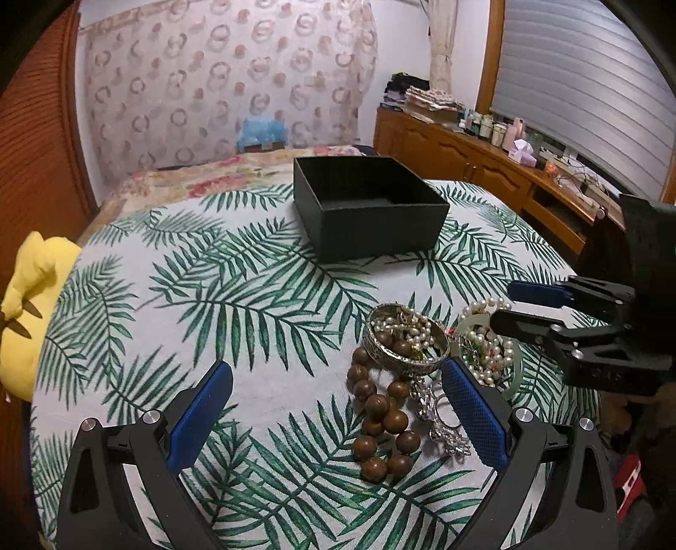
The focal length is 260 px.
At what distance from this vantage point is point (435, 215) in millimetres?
226

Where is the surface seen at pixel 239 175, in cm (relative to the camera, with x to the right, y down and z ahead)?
(-44.6, -51.1, 104.7)

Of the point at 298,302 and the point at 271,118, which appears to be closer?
the point at 298,302

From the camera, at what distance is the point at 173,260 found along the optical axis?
0.717ft

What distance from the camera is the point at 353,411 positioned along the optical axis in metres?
0.14

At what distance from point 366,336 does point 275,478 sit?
4.05 inches

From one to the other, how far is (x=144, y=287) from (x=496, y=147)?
1.76 meters

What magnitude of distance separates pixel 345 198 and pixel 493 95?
1.95 m

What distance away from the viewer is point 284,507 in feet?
0.33

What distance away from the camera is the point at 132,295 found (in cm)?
18.3

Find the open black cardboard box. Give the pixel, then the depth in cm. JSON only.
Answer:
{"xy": [371, 228], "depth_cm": 21.6}

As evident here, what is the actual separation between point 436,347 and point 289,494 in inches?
5.54

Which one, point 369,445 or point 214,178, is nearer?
point 369,445

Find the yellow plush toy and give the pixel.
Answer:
(25,320)

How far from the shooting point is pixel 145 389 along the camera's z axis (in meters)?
0.13

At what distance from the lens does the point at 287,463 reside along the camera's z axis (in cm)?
11.9

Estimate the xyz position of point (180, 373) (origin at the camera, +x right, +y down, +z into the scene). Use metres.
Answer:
(-0.106, 0.058, 0.146)

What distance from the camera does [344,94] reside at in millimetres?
1654

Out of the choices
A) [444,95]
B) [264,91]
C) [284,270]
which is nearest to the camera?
[284,270]
